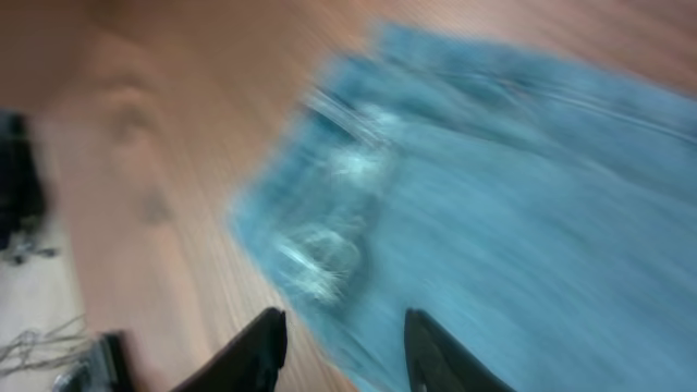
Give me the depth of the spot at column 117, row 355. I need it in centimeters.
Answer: 34.9 cm
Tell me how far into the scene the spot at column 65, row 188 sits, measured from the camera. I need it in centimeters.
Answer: 44.3 cm
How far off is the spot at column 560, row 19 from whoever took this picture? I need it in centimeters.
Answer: 21.3 cm
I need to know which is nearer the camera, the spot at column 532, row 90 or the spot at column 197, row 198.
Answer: The spot at column 532, row 90
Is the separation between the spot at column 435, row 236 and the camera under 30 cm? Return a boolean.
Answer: True
